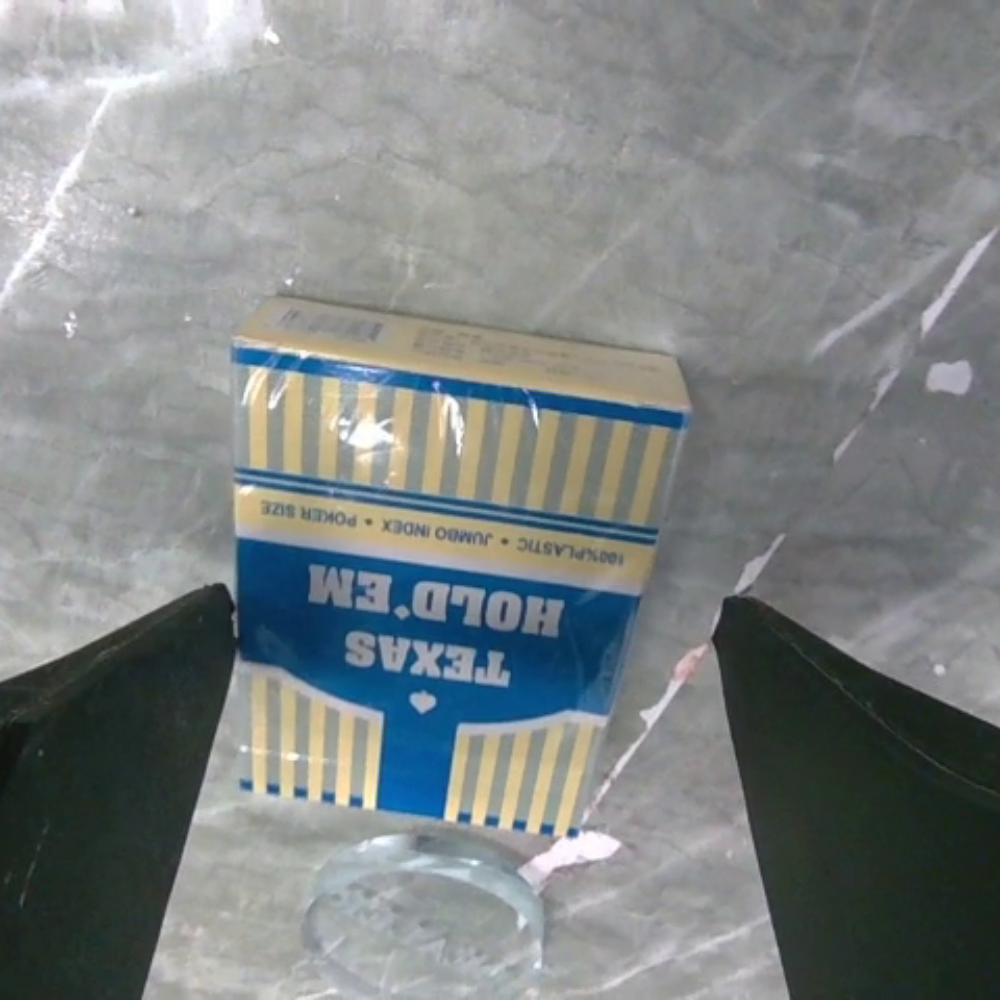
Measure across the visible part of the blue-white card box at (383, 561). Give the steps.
Physical size ≈ 6.2 cm
Edge pixels: (237, 539), (640, 602)
Apparent size = √((640 - 237)² + (602 - 539)²) = 408 px
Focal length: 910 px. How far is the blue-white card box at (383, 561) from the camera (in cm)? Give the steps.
Depth = focal length × physical size / apparent size = 910 × 6.2 / 408 = 13.8 cm
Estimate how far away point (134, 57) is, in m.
0.127
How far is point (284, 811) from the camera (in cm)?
20.3
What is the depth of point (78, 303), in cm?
14.6
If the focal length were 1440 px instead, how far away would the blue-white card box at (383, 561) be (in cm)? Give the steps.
Depth = focal length × physical size / apparent size = 1440 × 6.2 / 408 = 21.9 cm
